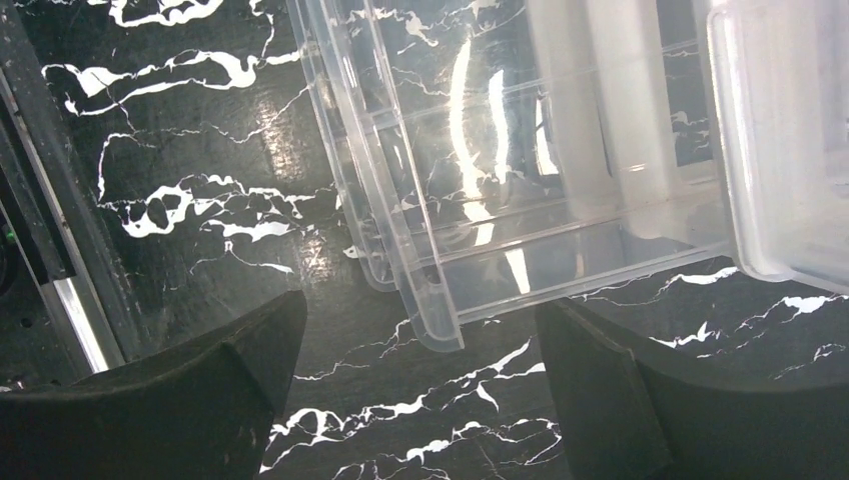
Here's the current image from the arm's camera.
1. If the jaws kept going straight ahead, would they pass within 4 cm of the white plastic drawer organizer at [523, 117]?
No
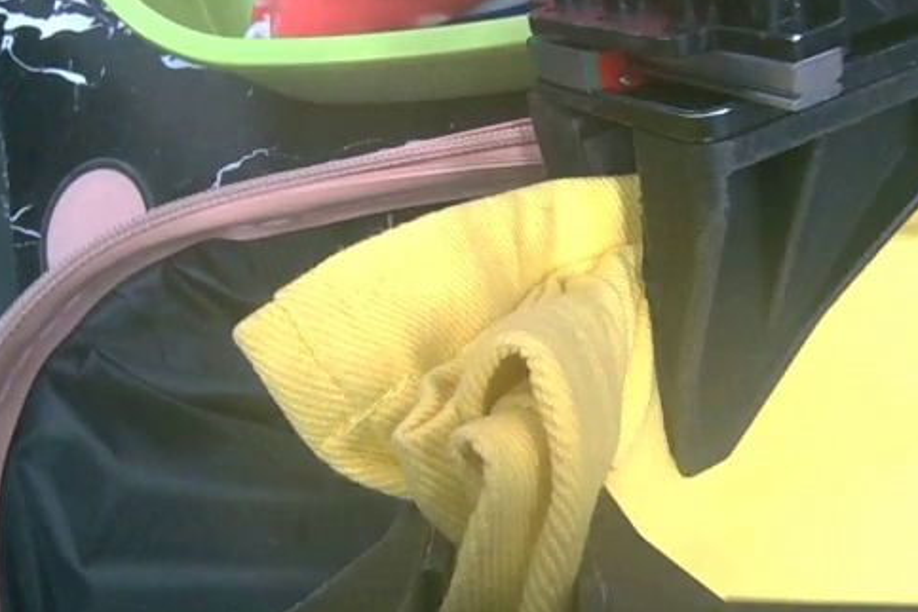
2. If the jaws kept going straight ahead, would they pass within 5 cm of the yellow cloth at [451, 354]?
Yes
